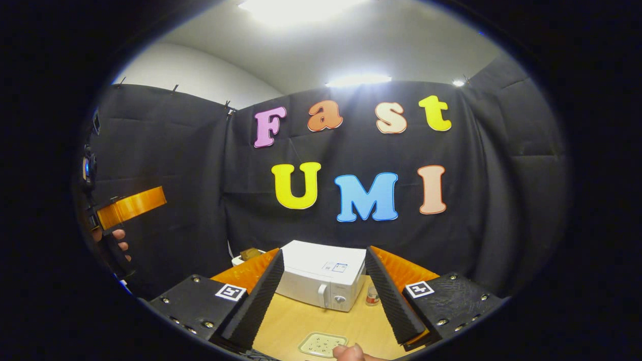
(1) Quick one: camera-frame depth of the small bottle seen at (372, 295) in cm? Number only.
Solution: 44
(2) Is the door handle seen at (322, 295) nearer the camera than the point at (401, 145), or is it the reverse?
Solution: door handle seen at (322, 295)
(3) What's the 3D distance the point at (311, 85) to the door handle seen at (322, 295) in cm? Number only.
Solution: 344
